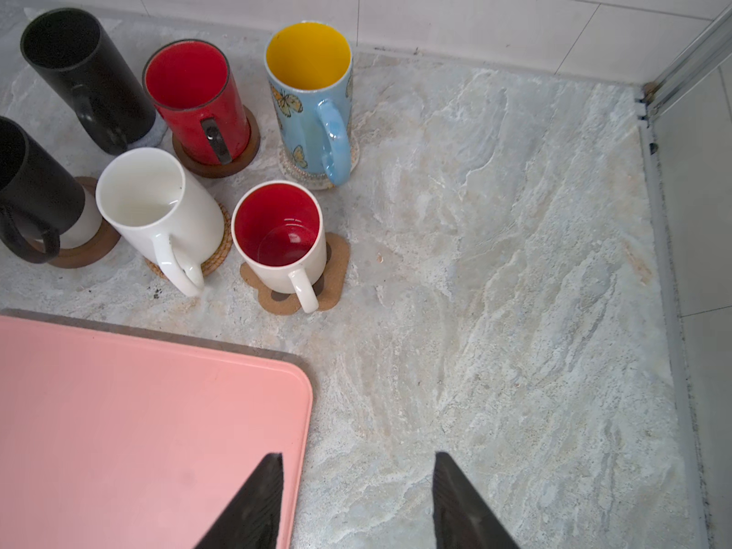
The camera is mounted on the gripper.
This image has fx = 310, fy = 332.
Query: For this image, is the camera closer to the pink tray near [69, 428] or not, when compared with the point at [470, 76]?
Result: yes
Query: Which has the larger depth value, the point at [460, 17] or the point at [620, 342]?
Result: the point at [460, 17]
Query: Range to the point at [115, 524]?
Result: 26.5 centimetres
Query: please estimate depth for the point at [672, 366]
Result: 36.0 centimetres
